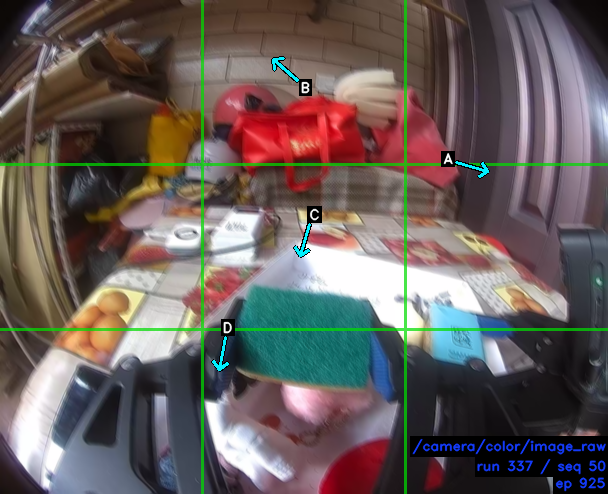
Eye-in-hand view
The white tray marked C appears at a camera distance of 31.4 cm.
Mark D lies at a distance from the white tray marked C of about 25.0 cm.
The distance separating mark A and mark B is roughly 101.0 cm.
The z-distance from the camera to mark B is 76.2 cm.
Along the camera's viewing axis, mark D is 6.8 cm out.
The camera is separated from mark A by 67.8 cm.
